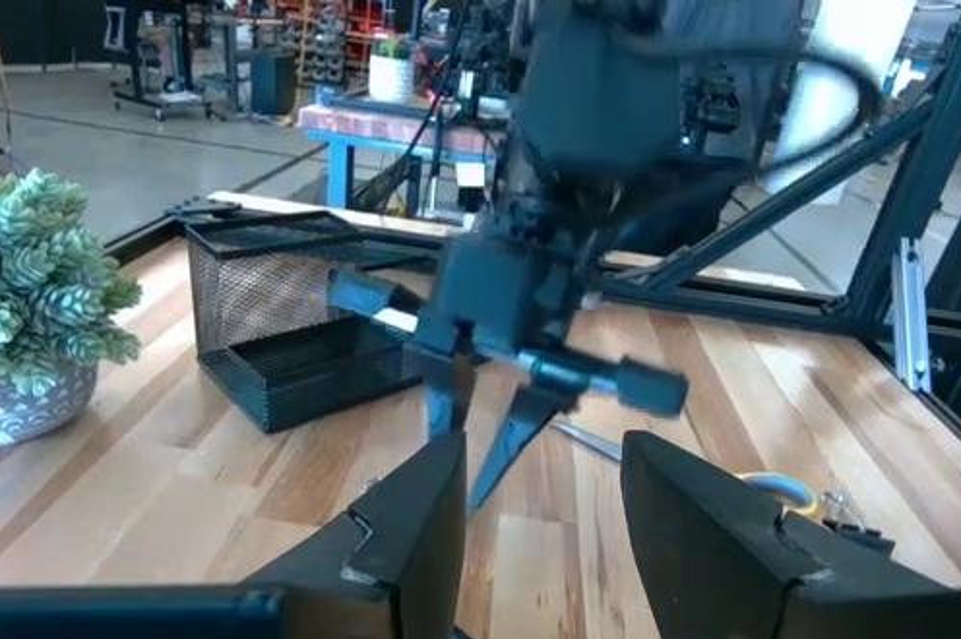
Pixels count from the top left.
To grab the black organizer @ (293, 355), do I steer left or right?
left
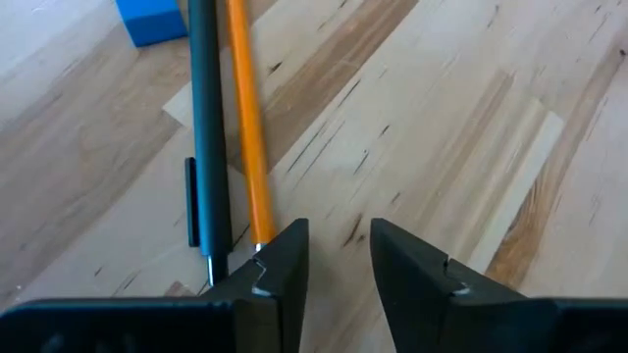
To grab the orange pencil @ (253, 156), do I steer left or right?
left
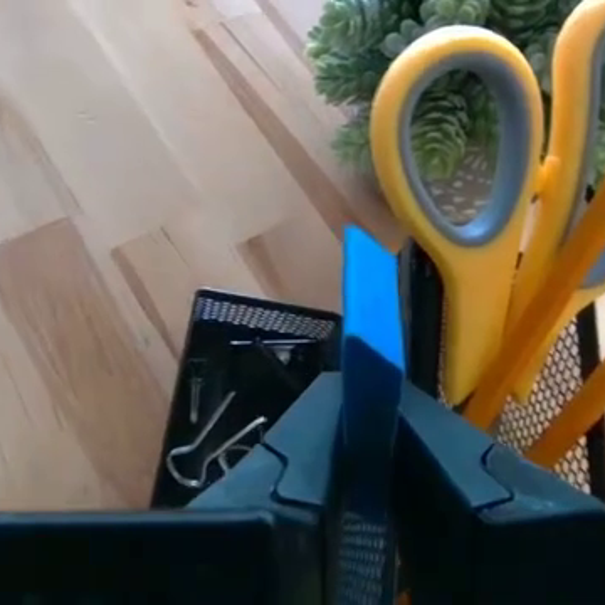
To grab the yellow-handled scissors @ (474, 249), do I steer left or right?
right
